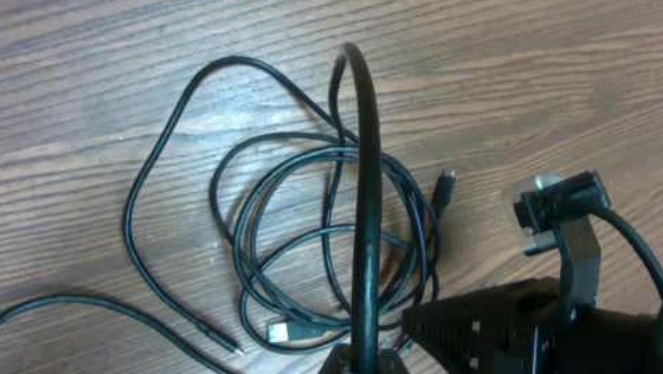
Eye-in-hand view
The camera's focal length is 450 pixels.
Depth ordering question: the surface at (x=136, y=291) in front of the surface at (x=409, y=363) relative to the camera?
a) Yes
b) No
a
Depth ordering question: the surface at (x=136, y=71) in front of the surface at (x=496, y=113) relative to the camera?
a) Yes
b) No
a
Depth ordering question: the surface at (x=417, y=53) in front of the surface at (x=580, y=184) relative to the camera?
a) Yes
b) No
b
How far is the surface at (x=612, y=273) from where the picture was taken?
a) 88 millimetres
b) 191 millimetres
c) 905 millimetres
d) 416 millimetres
d
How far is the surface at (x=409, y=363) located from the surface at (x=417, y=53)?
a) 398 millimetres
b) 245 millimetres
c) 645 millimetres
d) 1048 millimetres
b
